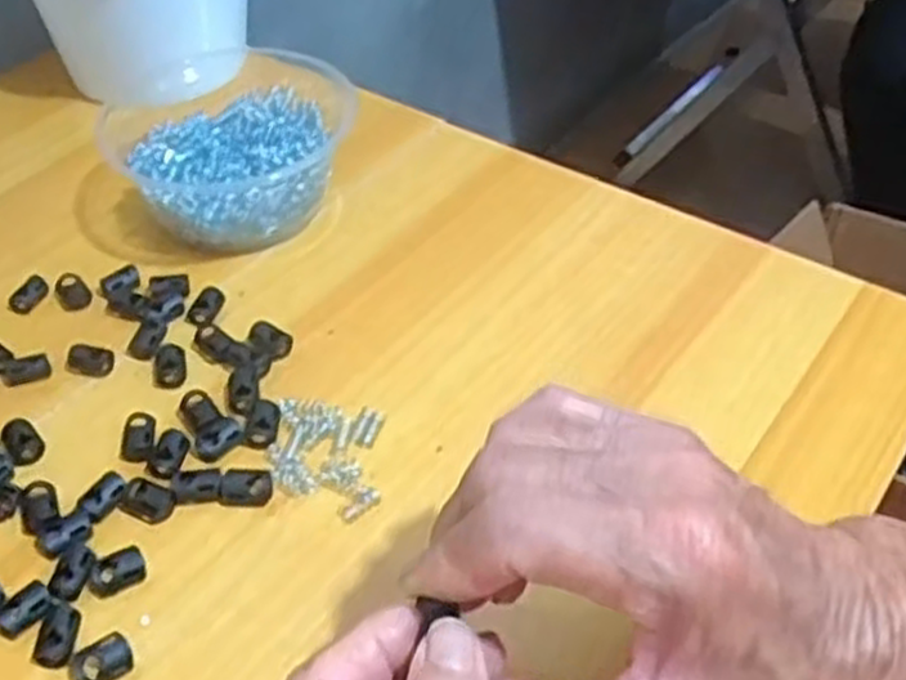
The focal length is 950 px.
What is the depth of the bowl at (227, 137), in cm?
53.1
